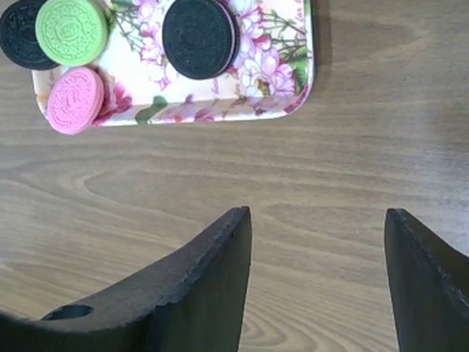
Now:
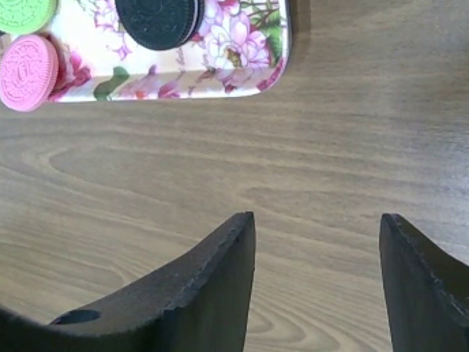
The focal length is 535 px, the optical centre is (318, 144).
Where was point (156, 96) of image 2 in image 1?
[192, 119]
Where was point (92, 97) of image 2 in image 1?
[133, 121]
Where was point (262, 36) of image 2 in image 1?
[289, 68]
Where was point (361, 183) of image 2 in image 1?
[373, 198]
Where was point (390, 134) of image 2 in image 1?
[399, 153]
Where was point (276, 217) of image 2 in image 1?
[294, 232]
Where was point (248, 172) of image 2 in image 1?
[271, 190]
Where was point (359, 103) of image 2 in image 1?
[372, 126]
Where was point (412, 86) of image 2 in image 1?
[418, 111]
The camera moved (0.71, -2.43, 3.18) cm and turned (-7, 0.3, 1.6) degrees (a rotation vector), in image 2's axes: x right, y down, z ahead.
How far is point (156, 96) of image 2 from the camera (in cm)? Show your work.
Same point in image 1: (192, 119)
Lens distortion: small
Corrected for the turn = (192, 119) rotated by (7, -0.3, -1.6) degrees = (186, 56)
Shift in y = 56 - 96 = -40 px
Pixels from centre = 56 - 144 = -88 px
Depth = (focal length * move down - pixels from centre * move ahead) / shift = (535 * (-2.43) - (-88) * 3.18) / (-40) = (-1300.05 - (-279.84)) / (-40) = -1020.21 / (-40) = 25.5 cm
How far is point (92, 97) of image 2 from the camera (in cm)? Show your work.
Same point in image 1: (133, 121)
Lens distortion: small
Corrected for the turn = (133, 121) rotated by (7, -0.3, -1.6) degrees = (126, 60)
Shift in y = 60 - 97 = -37 px
Pixels from centre = 60 - 144 = -84 px
Depth = (focal length * move down - pixels from centre * move ahead) / shift = (535 * (-2.43) - (-84) * 3.18) / (-37) = (-1300.05 - (-267.12)) / (-37) = -1032.93 / (-37) = 27.9 cm
